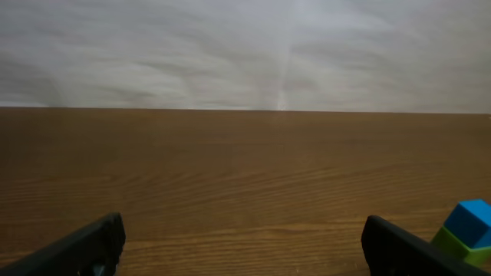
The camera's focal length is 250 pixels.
Check the distance from my fingertips to the small blue block.
A: 142 mm
B: 239 mm
C: 403 mm
-> B: 239 mm
From the wrist camera, does the green cube show up left or right of the gripper?
A: right
B: left
-> A: right
Estimate the vertical offset, in the end effector's frame, from the end-effector axis to the green cube.
A: 112 mm up
B: 112 mm down
-> B: 112 mm down
Give me the range from the camera to the green cube.
A: 228 mm
B: 73 mm
C: 41 mm
D: 129 mm
-> A: 228 mm
